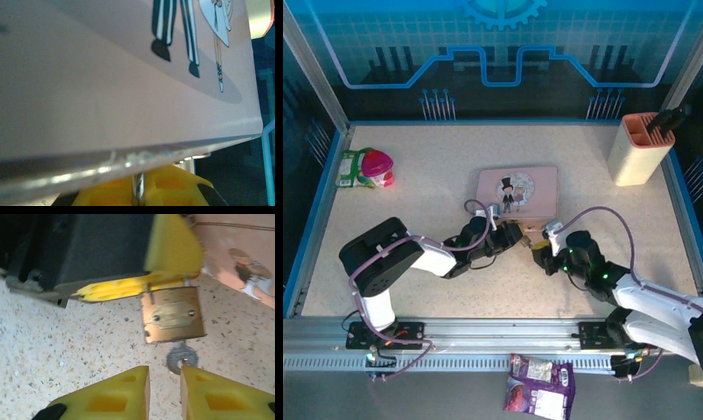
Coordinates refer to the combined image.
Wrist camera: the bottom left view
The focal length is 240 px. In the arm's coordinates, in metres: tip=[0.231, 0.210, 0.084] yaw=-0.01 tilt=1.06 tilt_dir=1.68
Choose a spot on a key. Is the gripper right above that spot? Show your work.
Key: pixel (179, 356)
Going straight down, the gripper lands at: (188, 406)
Offset right in the image ~ 0.003 m
Offset up in the image ~ 0.015 m
Image right, in the arm's axes = (cos(yaw), sin(yaw)) = (cos(-0.01), sin(-0.01)) = (1.000, -0.010)
Image up, in the arm's axes = (-sin(yaw), cos(yaw)) = (0.010, 1.000)
Move = offset right * image right + offset up * image up = 0.003 * (1.000, -0.010) + 0.015 * (0.010, 1.000) = (0.003, 0.015) m
New position = tip + move = (0.231, 0.210) + (0.003, 0.015) = (0.234, 0.225) m
Length of the move = sqrt(0.003**2 + 0.015**2) = 0.015 m
Lined up (within 0.02 m)? 0.015 < 0.02, so yes
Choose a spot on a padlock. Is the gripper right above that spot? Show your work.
Padlock: pixel (171, 314)
Going straight down, the gripper lands at: (188, 406)
Offset right in the image ~ 0.002 m
Offset up in the image ~ 0.032 m
Image right, in the arm's axes = (cos(yaw), sin(yaw)) = (cos(-0.01), sin(-0.01)) = (1.000, -0.010)
Image up, in the arm's axes = (-sin(yaw), cos(yaw)) = (0.010, 1.000)
Move = offset right * image right + offset up * image up = 0.002 * (1.000, -0.010) + 0.032 * (0.010, 1.000) = (0.002, 0.032) m
New position = tip + move = (0.231, 0.210) + (0.002, 0.032) = (0.233, 0.242) m
Length of the move = sqrt(0.002**2 + 0.032**2) = 0.032 m
Lined up (within 0.02 m)? 0.032 >= 0.02, so no
